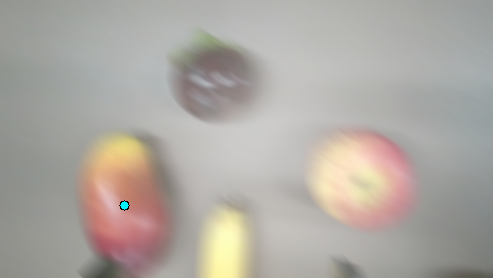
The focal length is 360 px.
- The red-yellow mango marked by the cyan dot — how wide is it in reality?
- 0.063 metres.
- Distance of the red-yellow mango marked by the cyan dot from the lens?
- 0.281 metres.
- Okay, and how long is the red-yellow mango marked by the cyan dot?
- 0.113 metres.
